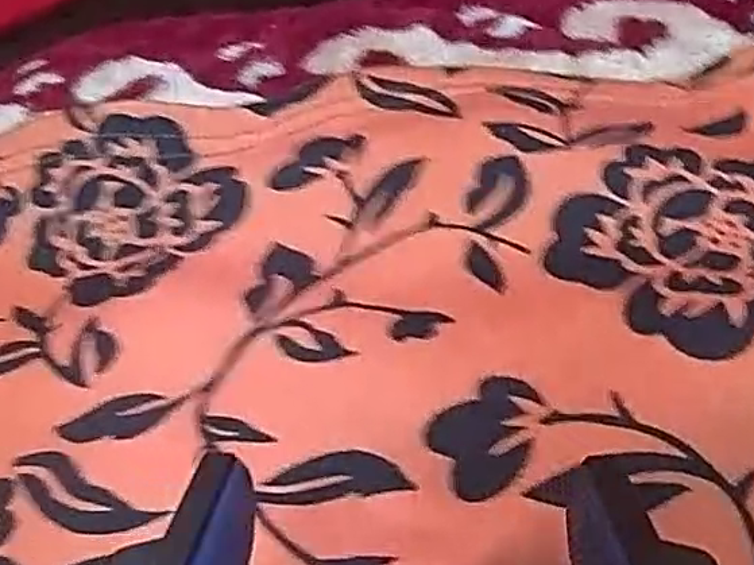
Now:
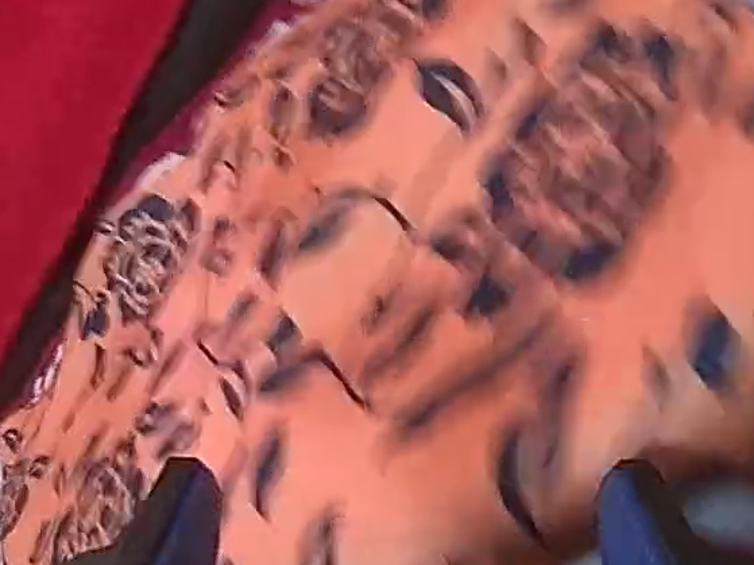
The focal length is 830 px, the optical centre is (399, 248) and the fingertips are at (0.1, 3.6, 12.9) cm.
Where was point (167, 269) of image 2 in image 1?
[145, 245]
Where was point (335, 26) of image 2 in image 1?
[623, 134]
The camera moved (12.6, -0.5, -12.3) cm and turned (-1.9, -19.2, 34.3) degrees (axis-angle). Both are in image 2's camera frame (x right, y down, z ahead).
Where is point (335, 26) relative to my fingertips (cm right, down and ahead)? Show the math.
Match in image 1: (623, 134)
Lens distortion: small
With the camera's turn undone = (623, 134) rotated by (1.9, 19.2, -34.3) degrees = (812, -123)
Disparity in x = 812 - 335 = 477 px
Pixels from centre = 812 - 399 = 413 px
Depth = (focal length * move right - pixels from centre * move ahead) / disparity = (830 * 12.6 - 413 * (-12.3)) / 477 = (10458 - (-5079.9)) / 477 = 15537.9 / 477 = 32.6 cm
Right of the camera: about -2.6 cm
Down from the camera: about -9.0 cm
From the fingertips = (right, down, depth) - fingertips = (-2.6, -9.0, 32.6) - (0.1, 3.6, 12.9) = (-2.7, -12.6, 19.7) cm
Would closing now pinch that exact spot? no
